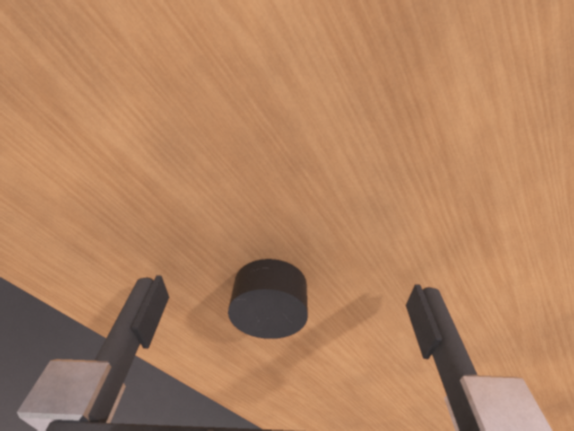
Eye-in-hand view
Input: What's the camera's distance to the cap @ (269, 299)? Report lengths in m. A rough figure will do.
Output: 0.12 m
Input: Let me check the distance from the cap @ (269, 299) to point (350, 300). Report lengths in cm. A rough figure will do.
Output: 5 cm
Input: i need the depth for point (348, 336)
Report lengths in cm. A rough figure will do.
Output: 16 cm
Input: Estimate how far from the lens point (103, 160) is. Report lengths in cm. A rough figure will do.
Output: 10 cm
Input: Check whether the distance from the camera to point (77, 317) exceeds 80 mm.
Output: Yes
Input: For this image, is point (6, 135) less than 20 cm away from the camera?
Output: Yes
